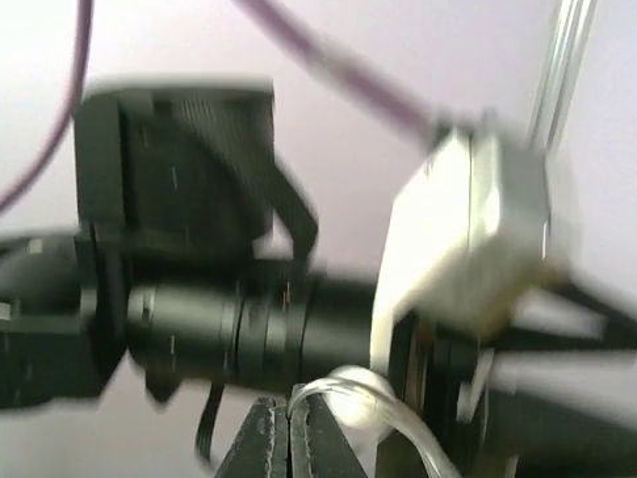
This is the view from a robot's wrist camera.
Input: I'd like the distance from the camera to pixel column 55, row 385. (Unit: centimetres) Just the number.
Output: 19.0
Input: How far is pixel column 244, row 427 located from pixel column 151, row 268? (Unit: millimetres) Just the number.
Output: 141
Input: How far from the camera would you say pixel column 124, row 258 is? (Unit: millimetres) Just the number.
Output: 197
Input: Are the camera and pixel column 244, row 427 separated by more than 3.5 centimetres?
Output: Yes
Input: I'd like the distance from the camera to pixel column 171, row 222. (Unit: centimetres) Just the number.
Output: 18.3
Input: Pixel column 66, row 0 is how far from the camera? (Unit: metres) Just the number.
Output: 0.469
